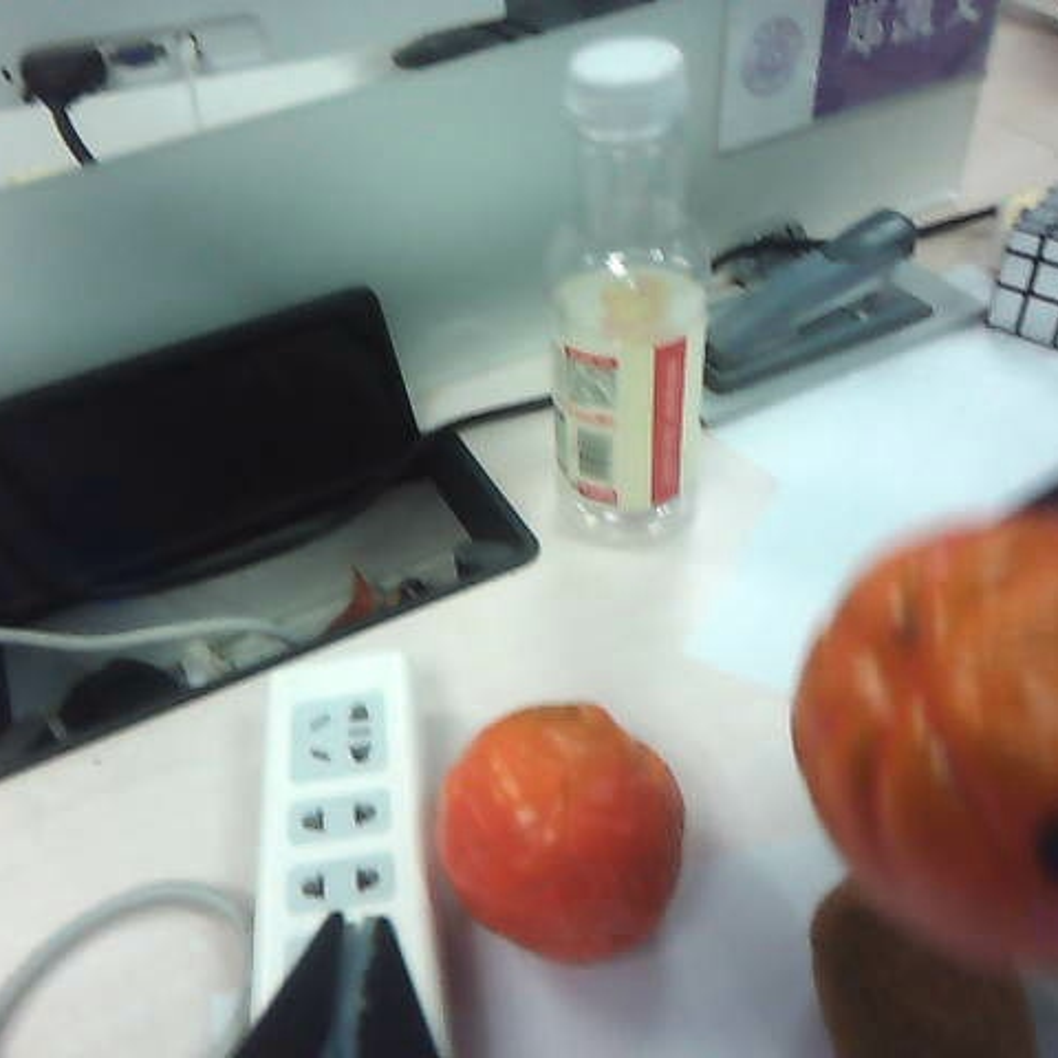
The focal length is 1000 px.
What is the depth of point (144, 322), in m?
0.468
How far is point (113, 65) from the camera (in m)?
0.538
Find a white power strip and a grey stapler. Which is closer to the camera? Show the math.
White power strip: at (340, 827), depth ≈ 32.9 cm
Grey stapler: at (849, 303), depth ≈ 53.6 cm
Comparison: 32.9 < 53.6
Closer: white power strip
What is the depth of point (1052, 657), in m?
0.155
